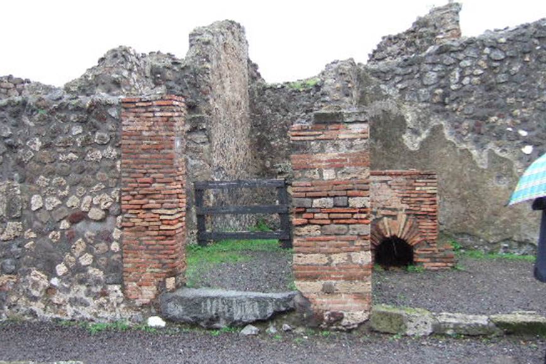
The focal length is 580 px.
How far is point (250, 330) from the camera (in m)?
5.234
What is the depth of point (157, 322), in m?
5.426
